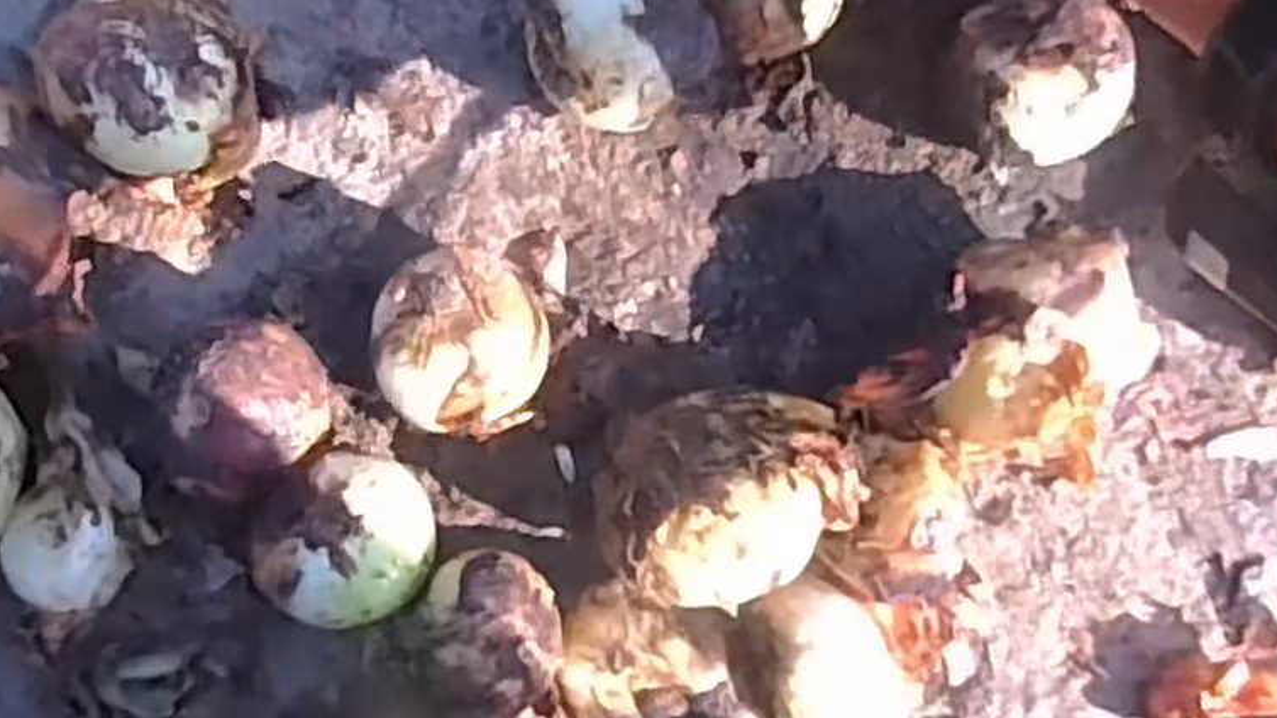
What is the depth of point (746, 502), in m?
0.379
